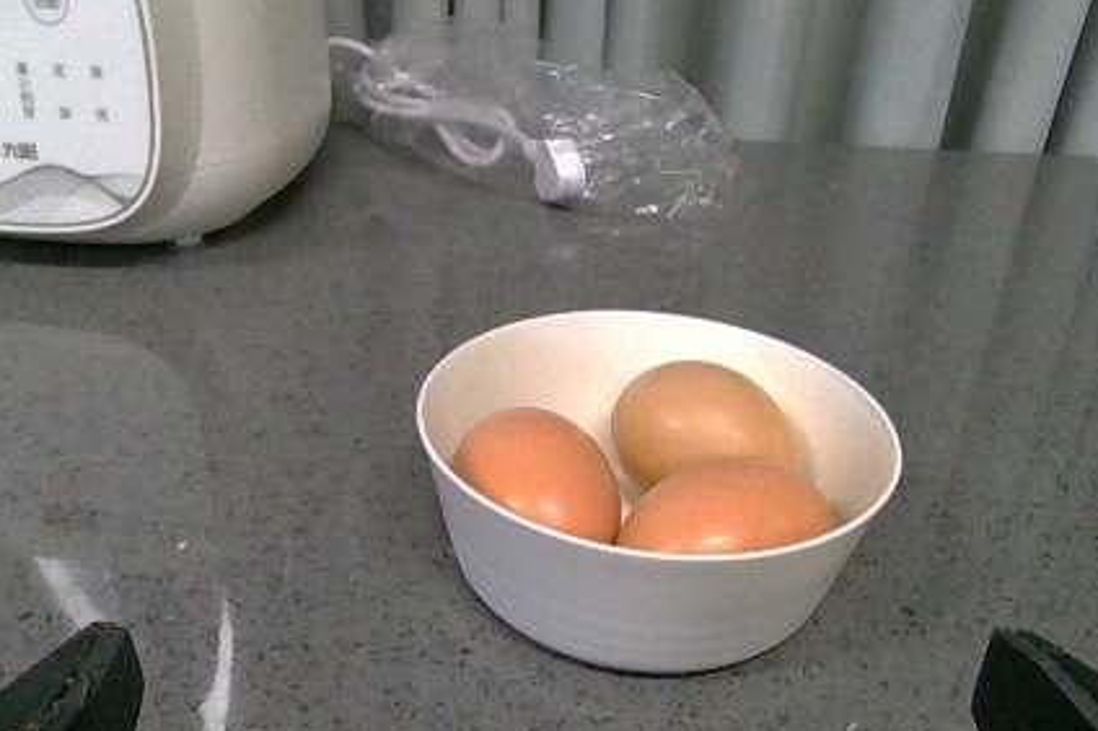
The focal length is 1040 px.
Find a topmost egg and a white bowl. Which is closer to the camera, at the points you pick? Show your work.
Topmost egg: pixel (679, 413), depth ≈ 27.6 cm
White bowl: pixel (599, 605), depth ≈ 22.6 cm
Compare the depths: 22.6 < 27.6
Closer to the camera: white bowl
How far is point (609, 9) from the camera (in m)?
0.636
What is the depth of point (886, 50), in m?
0.639
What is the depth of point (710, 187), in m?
0.526
